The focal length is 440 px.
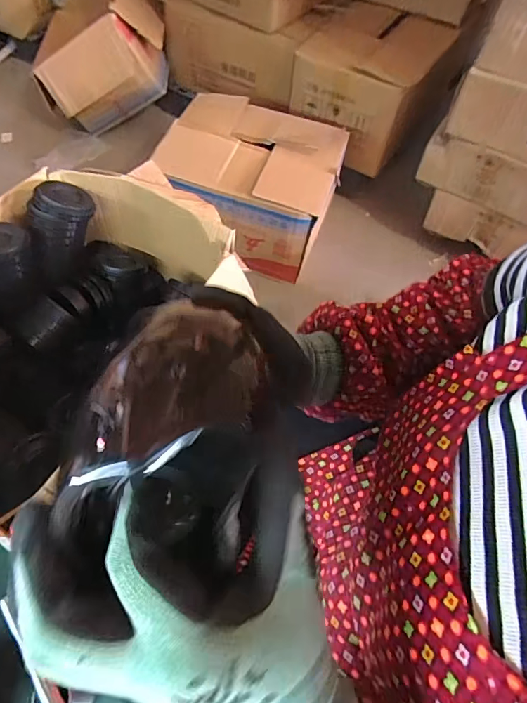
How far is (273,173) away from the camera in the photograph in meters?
1.471

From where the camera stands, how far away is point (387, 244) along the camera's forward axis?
185.3 cm

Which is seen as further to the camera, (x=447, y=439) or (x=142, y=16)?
(x=142, y=16)

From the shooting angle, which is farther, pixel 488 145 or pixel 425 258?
pixel 425 258

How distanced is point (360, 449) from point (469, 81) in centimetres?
128.6

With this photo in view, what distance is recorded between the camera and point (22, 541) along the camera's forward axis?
0.171 m

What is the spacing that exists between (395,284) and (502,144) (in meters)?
0.600

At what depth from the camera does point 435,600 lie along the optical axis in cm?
24.6

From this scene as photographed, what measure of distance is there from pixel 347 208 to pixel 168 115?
111.1 centimetres

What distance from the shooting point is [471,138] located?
140.8 cm

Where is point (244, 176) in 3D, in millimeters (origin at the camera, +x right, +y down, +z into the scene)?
(-68, -580, 1440)

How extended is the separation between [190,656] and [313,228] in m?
1.422

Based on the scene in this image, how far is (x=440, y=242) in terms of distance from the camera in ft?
5.758

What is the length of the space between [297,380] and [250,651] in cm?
22.1

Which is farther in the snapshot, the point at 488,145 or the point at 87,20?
the point at 87,20

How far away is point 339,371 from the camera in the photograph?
0.395 meters

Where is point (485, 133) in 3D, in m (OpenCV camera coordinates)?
(0.650, -0.650, 1.379)

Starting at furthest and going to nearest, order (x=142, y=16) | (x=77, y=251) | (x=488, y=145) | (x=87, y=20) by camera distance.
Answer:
(x=87, y=20), (x=142, y=16), (x=488, y=145), (x=77, y=251)

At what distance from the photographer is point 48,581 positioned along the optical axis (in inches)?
6.56

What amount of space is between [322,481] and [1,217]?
825 mm

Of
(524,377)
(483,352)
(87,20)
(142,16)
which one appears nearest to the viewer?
(524,377)

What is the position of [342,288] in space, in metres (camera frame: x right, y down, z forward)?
(0.309, -0.258, 1.815)

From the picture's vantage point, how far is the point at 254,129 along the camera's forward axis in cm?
157.5
